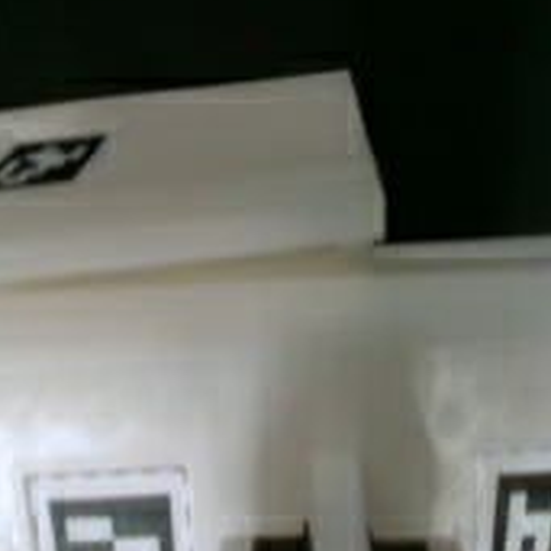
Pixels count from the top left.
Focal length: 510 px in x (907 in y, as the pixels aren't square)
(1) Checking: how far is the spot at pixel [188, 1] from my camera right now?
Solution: Close to 4.9in.
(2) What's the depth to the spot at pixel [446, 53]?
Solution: Somewhere near 4.8in.
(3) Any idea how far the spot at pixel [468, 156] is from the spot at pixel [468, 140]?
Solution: I'd say 0.1in.
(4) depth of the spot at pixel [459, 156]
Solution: Its depth is about 5.0in.
